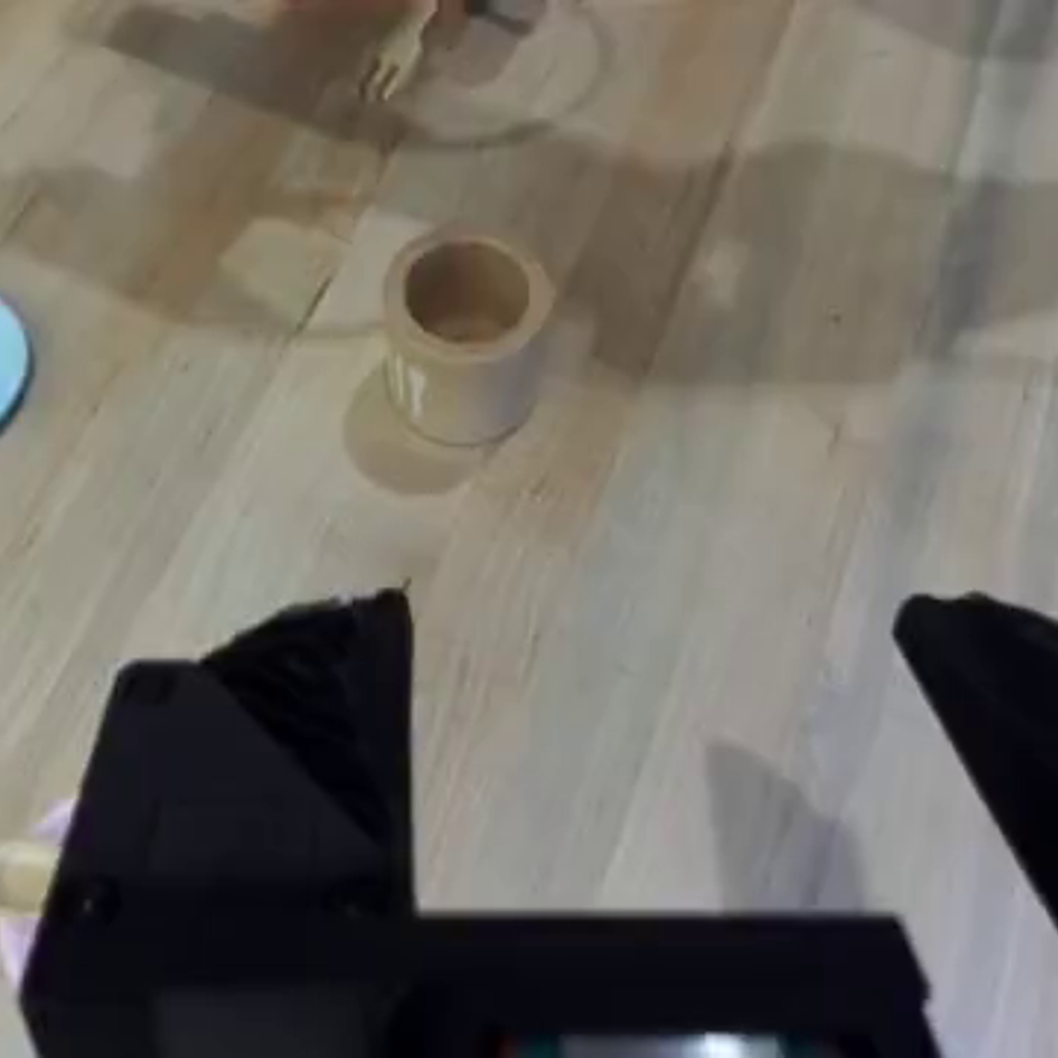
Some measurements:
Q1. To grasp the tan container, what opening width is needed?
A1. 56 mm

